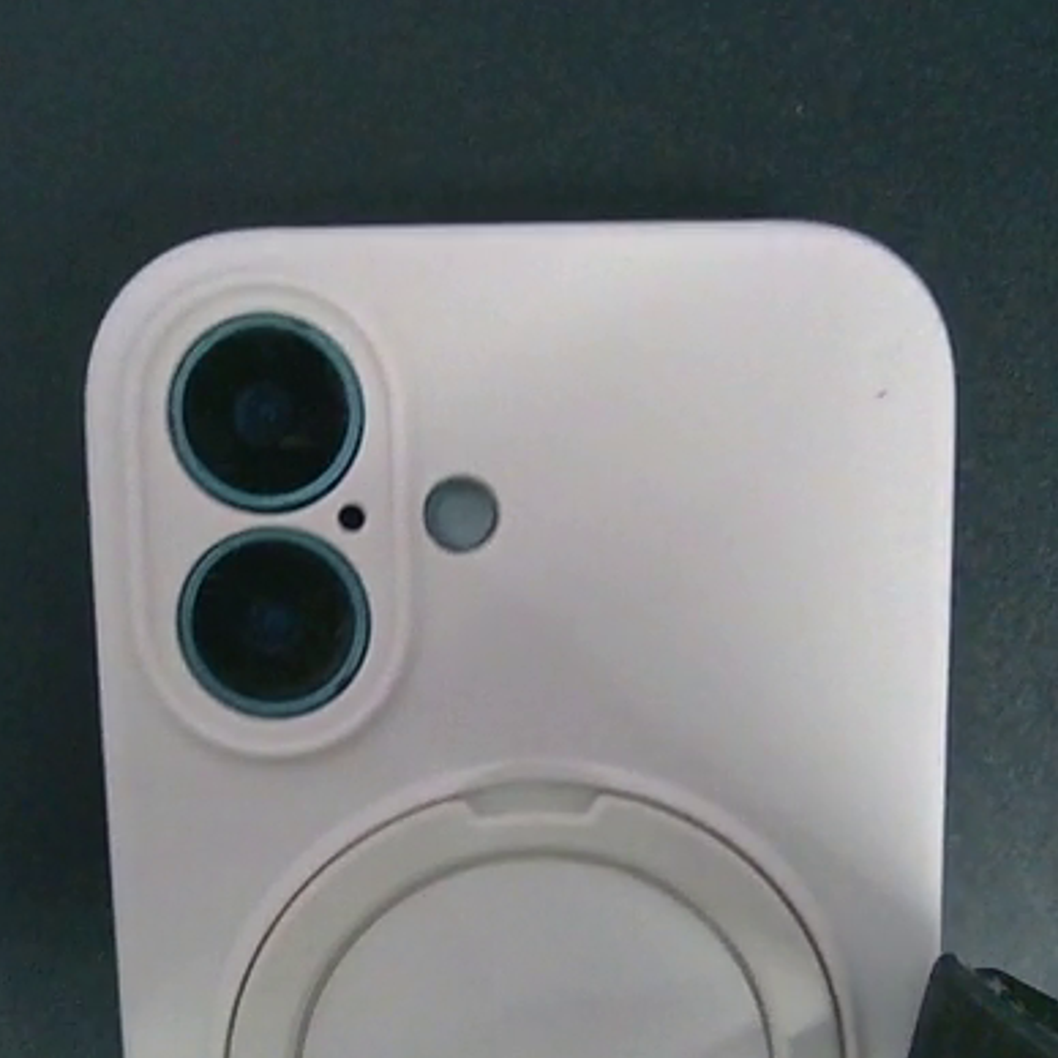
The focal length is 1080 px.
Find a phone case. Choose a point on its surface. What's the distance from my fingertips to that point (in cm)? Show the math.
Where the fingertips would meet: pixel (424, 1023), depth ~ 9.6 cm
Phone case: pixel (527, 953), depth ~ 9.5 cm
Ahead = object depth - fingertip depth = 9.5 - 9.6 = -0.1 cm
Right of the fingertips ~ 0.9 cm
Down from the fingertips ~ -0.6 cm
Total distance = sqrt(ahead**2 + right**2 + down**2) = sqrt((-0.1)**2 + 0.9**2 + (-0.6)**2) = 1.1 cm
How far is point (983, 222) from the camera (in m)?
0.099
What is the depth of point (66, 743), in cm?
10.3
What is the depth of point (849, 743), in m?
0.095
